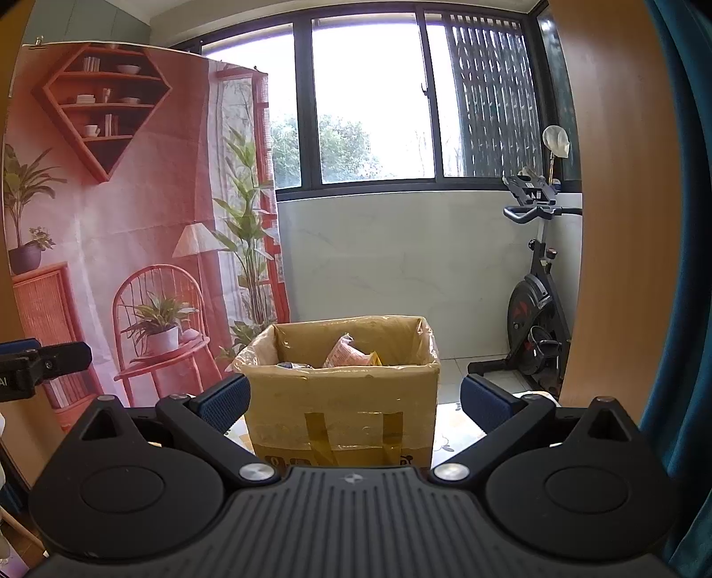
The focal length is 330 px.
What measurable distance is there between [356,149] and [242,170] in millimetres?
761

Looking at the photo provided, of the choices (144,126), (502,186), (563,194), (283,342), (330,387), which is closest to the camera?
(330,387)

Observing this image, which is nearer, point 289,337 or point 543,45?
point 289,337

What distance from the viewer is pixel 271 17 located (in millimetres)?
1648

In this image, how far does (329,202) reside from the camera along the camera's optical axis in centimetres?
181.2

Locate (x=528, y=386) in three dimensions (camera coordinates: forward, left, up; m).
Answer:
(1.578, -0.951, -0.476)

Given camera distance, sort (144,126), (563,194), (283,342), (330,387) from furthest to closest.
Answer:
(563,194) → (144,126) → (283,342) → (330,387)

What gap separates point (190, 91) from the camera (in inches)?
42.79

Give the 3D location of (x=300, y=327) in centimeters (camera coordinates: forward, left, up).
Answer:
(63.8, 10.0, -5.7)

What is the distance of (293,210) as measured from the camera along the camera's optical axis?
1.85 meters

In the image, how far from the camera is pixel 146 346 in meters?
1.06

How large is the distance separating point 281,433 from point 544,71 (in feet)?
7.44

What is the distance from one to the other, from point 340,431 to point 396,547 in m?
0.45

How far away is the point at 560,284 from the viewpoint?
1484 mm

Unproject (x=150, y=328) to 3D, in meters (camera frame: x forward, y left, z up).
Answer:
(1.077, 0.748, -0.115)

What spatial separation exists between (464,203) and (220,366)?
4.935ft

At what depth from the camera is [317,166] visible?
1.91 m

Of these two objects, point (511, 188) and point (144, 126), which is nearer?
point (144, 126)

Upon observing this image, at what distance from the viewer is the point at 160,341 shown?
111.6 centimetres

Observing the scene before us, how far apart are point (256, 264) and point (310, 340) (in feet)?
3.30

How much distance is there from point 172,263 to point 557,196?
1852 millimetres

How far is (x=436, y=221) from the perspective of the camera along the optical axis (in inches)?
70.17
